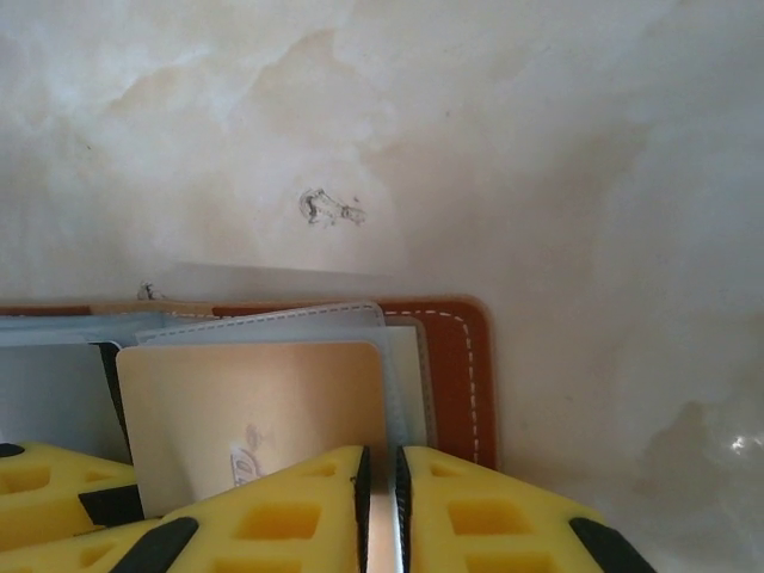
Prompt: The gripper needs to line up with the tan card at (221,414); what side-to-side move does that take? Tell me briefly.
Response: It comes to 3.4 cm left.

Prompt: how much further forward from the jaw tips to the tan card at (221,414)
Tell me briefly.
Response: The tan card at (221,414): 0.7 cm.

